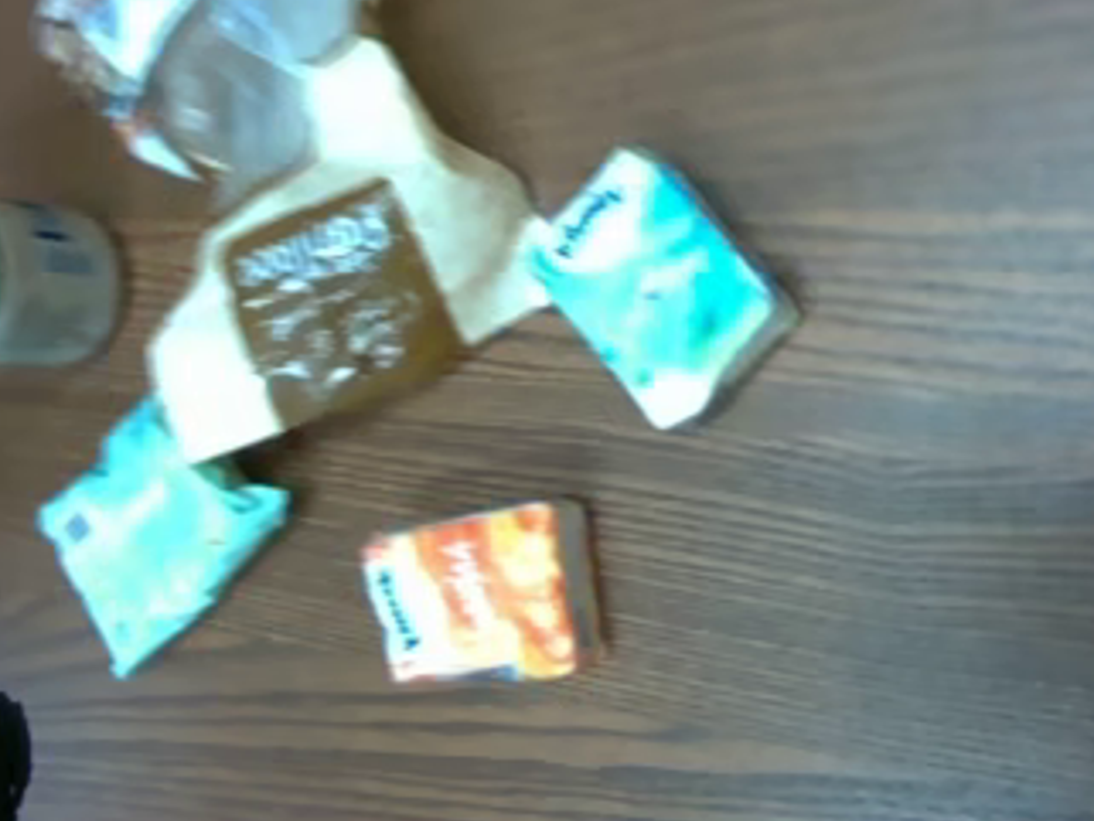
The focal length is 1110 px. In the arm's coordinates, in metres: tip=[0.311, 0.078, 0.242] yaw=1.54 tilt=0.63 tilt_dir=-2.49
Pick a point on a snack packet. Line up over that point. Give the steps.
Snack packet: at (679, 311)
Going straight down, the gripper lands at: (947, 496)
Offset right in the picture ≈ -0.073 m
Offset up in the picture ≈ 0.053 m
Picture right, in the arm's axes = (cos(yaw), sin(yaw)) = (cos(1.54), sin(1.54)) = (0.031, 1.000)
Picture up, in the arm's axes = (-sin(yaw), cos(yaw)) = (-1.000, 0.031)
Move = offset right × picture right + offset up × picture up = -0.073 × (0.031, 1.000) + 0.053 × (-1.000, 0.031) = (-0.055, -0.071) m
New position = tip + move = (0.311, 0.078) + (-0.055, -0.071) = (0.256, 0.007) m
Length of the move = √((-0.055)² + (-0.071)²) = 0.090 m
Lined up before moving (within 0.02 m)? 0.090 ≥ 0.02, so no
